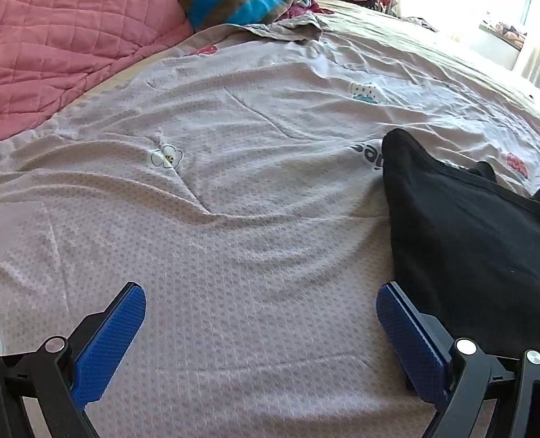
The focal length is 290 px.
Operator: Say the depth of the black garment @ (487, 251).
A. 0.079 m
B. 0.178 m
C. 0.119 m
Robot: B.
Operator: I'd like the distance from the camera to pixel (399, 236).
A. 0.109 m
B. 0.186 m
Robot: B.
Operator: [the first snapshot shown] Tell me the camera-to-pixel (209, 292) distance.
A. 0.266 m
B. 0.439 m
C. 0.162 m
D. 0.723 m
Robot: C.
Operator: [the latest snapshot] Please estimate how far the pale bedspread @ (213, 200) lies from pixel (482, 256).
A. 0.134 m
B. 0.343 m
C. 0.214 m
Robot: C.
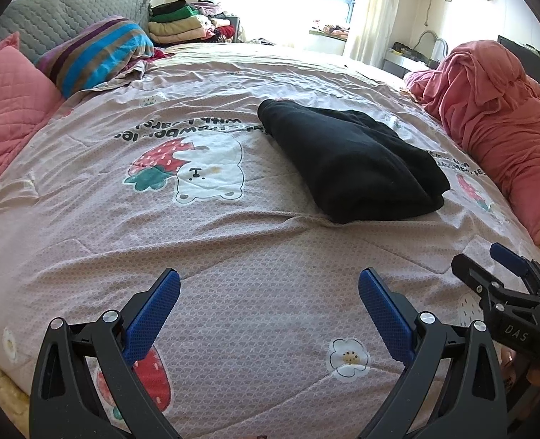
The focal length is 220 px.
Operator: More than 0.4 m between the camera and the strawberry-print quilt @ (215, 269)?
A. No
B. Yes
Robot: A.
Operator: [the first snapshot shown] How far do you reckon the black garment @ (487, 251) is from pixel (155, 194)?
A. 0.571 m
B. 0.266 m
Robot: B.
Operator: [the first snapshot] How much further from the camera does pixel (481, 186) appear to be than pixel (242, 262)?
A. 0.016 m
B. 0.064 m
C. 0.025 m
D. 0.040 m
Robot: B.
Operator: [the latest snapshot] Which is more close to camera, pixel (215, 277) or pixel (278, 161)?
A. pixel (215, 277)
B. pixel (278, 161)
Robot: A.
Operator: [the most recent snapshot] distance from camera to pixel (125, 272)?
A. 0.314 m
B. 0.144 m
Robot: B.
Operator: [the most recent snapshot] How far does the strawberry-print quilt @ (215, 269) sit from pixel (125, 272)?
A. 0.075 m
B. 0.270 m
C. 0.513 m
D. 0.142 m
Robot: A.
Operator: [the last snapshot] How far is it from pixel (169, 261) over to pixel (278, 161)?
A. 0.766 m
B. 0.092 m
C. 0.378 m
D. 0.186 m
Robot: D.
